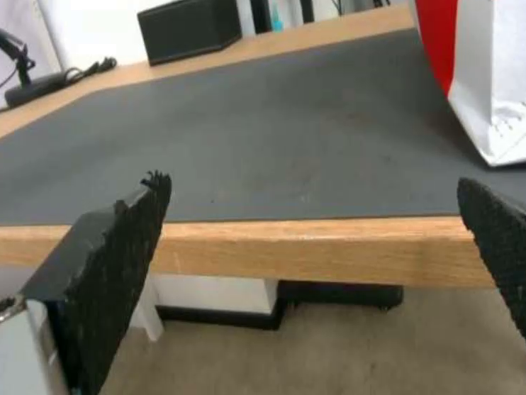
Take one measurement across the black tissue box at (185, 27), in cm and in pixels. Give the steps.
Real size: about 22.8 cm
Edge pixels: (143, 38), (238, 14)
Apparent size = sqrt((238 - 143)^2 + (38 - 14)^2) = 98 px
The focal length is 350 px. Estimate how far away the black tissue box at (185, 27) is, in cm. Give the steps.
Depth = focal length * real size / apparent size = 350 * 22.8 / 98 = 81.4 cm
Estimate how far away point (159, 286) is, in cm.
136.4
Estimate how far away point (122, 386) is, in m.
1.210
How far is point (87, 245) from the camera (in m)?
0.086
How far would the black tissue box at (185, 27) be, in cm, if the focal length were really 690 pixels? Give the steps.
Depth = focal length * real size / apparent size = 690 * 22.8 / 98 = 160.5 cm
